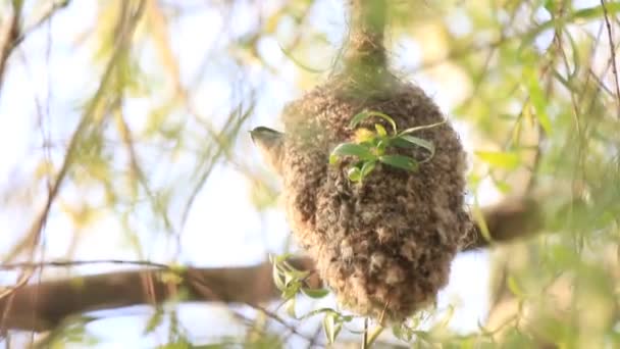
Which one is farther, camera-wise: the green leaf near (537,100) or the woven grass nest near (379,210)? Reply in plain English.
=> Between the woven grass nest near (379,210) and the green leaf near (537,100), the one that lies farther from the camera is the green leaf.
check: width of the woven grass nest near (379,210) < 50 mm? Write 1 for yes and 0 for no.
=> 0
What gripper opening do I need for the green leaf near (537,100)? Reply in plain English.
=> The green leaf near (537,100) is approximately 11 mm in width.
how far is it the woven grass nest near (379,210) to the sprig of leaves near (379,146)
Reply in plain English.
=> Taking depth into account, the woven grass nest near (379,210) and the sprig of leaves near (379,146) are 38 mm apart.
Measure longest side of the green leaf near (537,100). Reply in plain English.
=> At its longest, the green leaf near (537,100) measures roughly 48 mm.
